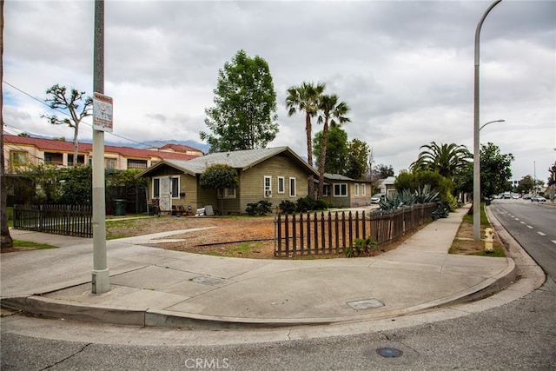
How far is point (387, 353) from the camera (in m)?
3.922
